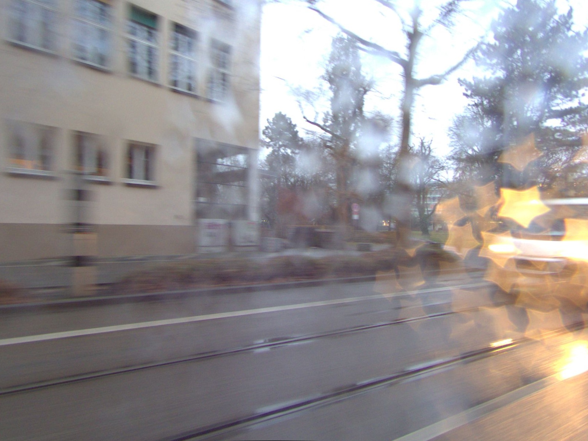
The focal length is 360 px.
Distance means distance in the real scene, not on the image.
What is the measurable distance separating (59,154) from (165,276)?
6.98m

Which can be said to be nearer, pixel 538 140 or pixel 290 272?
pixel 290 272

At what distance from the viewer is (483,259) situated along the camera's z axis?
859cm

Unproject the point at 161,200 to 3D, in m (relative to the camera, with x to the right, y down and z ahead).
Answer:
(-5.17, -0.76, 13.84)

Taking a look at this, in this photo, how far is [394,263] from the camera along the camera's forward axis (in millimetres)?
11073

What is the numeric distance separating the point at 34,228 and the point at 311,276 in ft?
28.7

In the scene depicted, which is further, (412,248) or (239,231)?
(239,231)

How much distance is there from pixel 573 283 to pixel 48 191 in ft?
46.1

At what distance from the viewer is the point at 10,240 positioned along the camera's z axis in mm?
10466

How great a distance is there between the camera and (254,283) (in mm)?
8226

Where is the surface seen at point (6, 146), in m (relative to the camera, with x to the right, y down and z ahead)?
(-8.77, -2.16, 10.63)

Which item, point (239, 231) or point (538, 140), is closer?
point (239, 231)

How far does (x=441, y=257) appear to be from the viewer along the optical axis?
1265 cm

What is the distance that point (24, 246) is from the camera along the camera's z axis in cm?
1071

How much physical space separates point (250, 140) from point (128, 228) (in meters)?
6.88

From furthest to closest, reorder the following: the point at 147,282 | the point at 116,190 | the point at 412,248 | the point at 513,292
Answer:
the point at 116,190 → the point at 412,248 → the point at 513,292 → the point at 147,282

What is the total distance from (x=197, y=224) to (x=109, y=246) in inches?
139

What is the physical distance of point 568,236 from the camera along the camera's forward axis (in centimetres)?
775

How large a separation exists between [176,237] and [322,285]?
7373 mm

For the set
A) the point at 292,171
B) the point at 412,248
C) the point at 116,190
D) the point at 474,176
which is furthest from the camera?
the point at 292,171

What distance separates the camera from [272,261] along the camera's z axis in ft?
29.6

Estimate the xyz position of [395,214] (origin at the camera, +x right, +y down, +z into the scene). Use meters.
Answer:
(3.28, -0.20, 11.88)

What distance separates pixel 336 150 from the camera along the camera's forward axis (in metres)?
31.2
